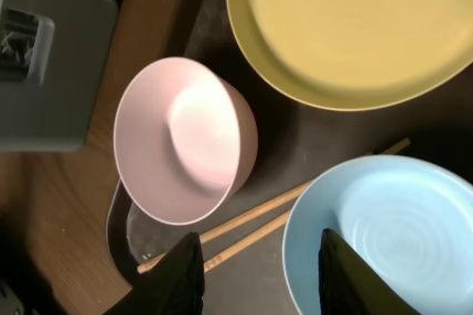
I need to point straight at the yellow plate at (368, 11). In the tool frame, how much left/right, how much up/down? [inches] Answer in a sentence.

The gripper should go 2.9 in to the right and 1.8 in up.

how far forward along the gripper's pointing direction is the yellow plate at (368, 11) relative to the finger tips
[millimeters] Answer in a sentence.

The approach depth from the fingertips to the yellow plate at (368, 11) is about 169 mm.

